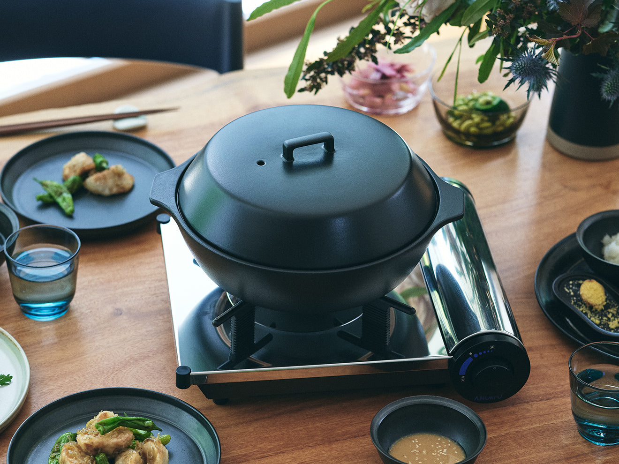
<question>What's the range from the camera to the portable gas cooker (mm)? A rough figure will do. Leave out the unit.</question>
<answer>954</answer>
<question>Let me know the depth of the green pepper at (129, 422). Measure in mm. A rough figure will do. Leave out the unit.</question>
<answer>867</answer>
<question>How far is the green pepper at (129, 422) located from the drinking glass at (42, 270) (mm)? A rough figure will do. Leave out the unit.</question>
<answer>222</answer>
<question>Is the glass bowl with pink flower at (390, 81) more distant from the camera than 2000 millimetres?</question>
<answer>no</answer>
